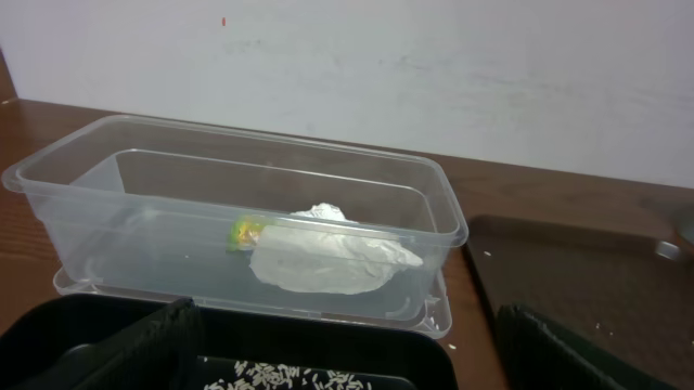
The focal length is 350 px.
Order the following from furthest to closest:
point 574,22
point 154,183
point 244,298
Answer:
point 574,22 → point 154,183 → point 244,298

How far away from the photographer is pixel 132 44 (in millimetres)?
545

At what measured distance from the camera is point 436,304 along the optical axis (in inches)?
12.49

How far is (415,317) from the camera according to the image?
30.1cm

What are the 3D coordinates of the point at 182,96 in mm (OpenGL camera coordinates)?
(-278, 165, -583)

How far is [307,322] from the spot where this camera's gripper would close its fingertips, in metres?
0.16

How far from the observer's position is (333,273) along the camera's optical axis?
27.2 cm

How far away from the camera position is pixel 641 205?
0.56 meters

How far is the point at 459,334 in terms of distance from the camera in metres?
0.30

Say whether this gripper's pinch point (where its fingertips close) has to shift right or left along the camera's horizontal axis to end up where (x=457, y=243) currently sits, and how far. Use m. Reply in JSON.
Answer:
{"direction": "right", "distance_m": 0.077}

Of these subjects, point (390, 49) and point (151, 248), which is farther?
point (390, 49)

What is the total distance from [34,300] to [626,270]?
1.899 ft

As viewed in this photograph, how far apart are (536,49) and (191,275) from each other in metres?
0.57

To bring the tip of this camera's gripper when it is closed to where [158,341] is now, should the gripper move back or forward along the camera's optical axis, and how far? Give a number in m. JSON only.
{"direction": "back", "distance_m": 0.020}

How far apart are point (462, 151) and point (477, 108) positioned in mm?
77

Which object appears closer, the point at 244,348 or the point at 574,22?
the point at 244,348

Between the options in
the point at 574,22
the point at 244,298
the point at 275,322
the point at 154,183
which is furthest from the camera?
the point at 574,22

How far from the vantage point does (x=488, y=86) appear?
1.871 feet

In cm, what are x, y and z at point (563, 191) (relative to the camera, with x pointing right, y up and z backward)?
(34.4, 0.8, -56.4)

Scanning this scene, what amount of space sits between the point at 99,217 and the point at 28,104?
52.0 centimetres

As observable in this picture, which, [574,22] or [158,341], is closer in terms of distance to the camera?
[158,341]

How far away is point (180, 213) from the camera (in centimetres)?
23.7

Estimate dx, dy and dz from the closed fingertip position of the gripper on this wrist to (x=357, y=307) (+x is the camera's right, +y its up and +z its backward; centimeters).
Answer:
(0.7, -5.7, -19.2)

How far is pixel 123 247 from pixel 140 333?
22.7 centimetres

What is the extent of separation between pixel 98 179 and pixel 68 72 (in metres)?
0.40

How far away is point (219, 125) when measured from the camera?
606mm

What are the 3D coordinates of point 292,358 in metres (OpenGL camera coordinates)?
(-0.041, -0.115, -0.249)
